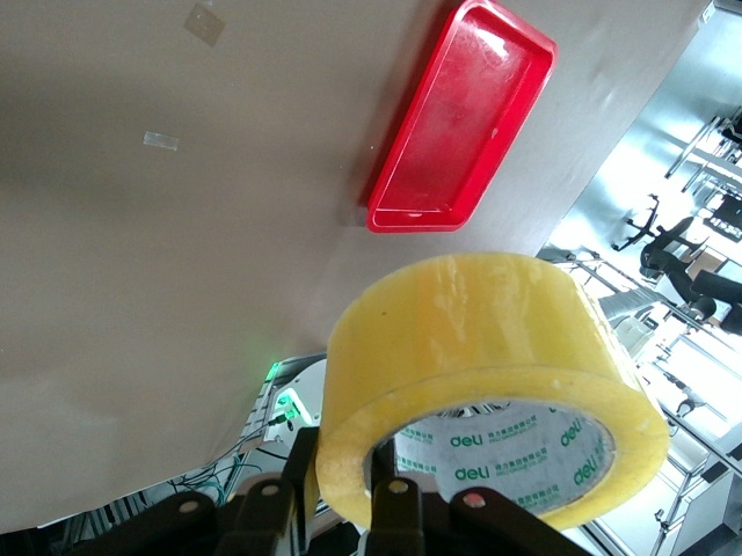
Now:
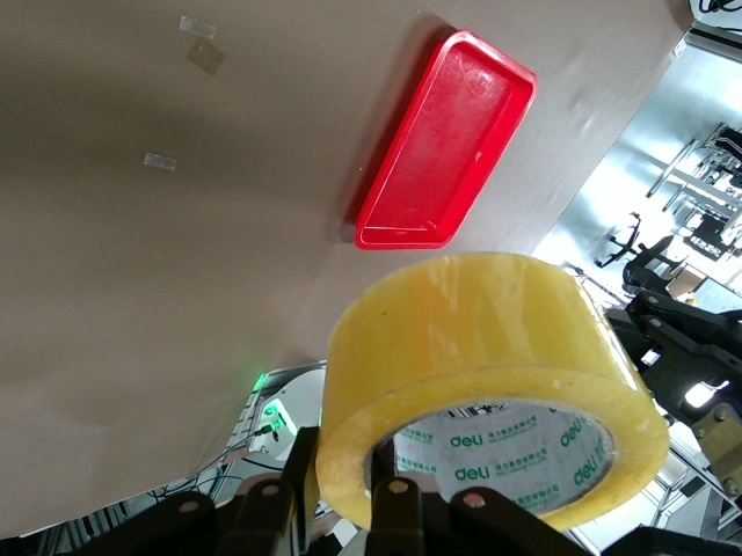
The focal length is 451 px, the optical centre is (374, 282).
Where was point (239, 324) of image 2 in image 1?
[249, 312]
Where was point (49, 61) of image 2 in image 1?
[35, 30]
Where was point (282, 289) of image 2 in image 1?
[293, 275]
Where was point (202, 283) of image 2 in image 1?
[210, 269]
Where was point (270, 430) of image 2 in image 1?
[284, 419]
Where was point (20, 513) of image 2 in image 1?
[36, 505]
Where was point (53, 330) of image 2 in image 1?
[58, 320]
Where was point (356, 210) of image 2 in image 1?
[368, 192]
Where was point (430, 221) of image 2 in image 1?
[445, 203]
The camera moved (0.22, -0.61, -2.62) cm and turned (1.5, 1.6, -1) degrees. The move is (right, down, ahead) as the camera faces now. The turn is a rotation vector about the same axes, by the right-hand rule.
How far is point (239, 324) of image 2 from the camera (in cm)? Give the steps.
Same point in image 1: (249, 312)
Lens distortion: small
Without the rotation = (249, 312) rotated by (-1.5, -1.6, 1) degrees = (234, 322)
Disparity in x = 234 - 239 = -5 px, too small to triangulate
Depth ≈ 69.3 cm
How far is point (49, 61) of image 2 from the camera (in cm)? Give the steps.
Same point in image 1: (35, 30)
Lens distortion: small
Without the rotation = (35, 30) rotated by (-1.5, -1.6, 1) degrees = (24, 34)
Disparity in y = 34 - 61 = -27 px
Pixels from centre = 34 - 282 = -248 px
Depth = (focal length × move down - pixels from centre × move ahead) / disparity = (451 × (-0.61) - (-248) × (-2.62)) / (-27) = (-275.11 - 649.76) / (-27) = -924.87 / (-27) = 34.3 cm
